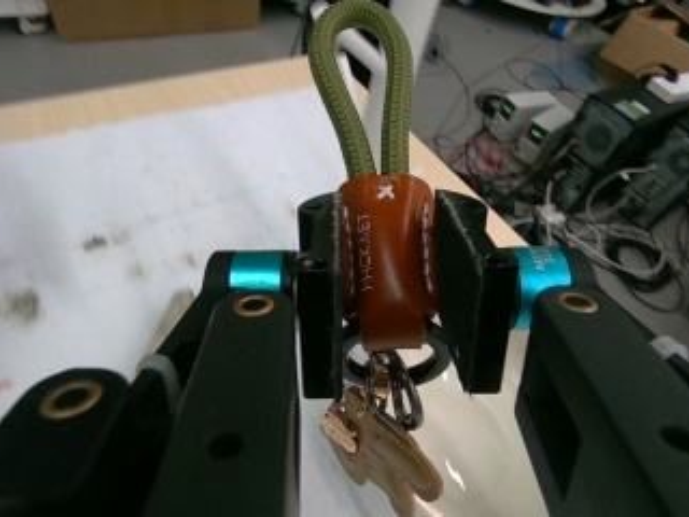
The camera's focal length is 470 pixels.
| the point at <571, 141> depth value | 142.9 centimetres |
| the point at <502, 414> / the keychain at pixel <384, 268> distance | 25.5 centimetres |
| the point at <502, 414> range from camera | 31.5 centimetres |
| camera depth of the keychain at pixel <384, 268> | 10.4 centimetres |
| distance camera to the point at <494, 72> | 211.2 centimetres |
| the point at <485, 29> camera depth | 240.1 centimetres |
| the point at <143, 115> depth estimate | 47.2 centimetres |
